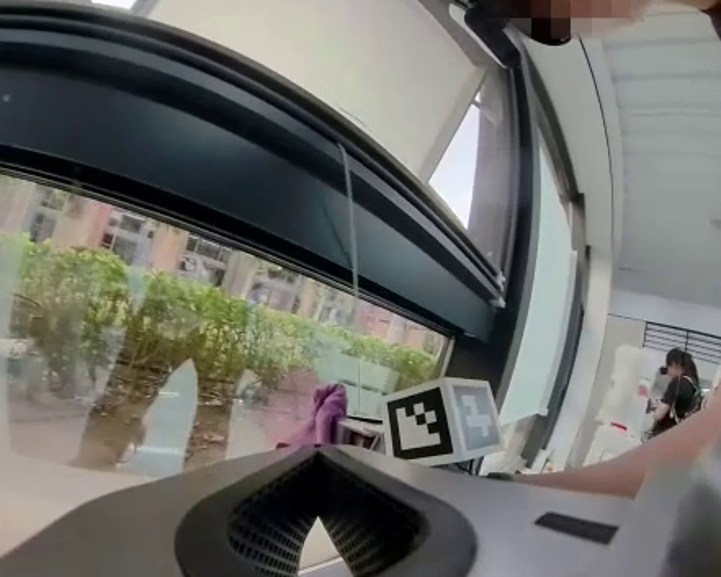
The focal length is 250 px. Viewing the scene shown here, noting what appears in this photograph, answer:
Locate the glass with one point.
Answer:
(87,355)

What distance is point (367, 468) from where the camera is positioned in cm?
7.6

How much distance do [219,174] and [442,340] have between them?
0.48 metres

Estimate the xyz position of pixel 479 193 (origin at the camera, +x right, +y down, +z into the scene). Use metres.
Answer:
(0.281, -0.225, 0.563)

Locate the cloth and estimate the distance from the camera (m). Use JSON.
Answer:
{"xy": [326, 412], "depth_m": 0.272}

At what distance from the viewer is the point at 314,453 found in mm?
87

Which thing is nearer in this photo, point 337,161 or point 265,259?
point 337,161

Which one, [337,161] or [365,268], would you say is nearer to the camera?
[337,161]

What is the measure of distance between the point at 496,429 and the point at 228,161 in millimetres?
294

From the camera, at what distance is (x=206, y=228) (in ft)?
0.65

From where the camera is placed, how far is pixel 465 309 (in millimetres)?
380

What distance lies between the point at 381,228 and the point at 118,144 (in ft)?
0.75

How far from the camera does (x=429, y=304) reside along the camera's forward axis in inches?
12.47

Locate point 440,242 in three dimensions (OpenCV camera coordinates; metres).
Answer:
(0.094, -0.054, 0.291)

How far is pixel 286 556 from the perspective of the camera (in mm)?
57

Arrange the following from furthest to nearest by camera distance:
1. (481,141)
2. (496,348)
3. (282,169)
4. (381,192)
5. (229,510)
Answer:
(481,141) > (496,348) > (381,192) > (282,169) > (229,510)

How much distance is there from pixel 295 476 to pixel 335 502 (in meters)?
0.02

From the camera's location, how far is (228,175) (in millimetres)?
155

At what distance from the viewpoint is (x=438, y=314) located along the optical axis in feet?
1.09
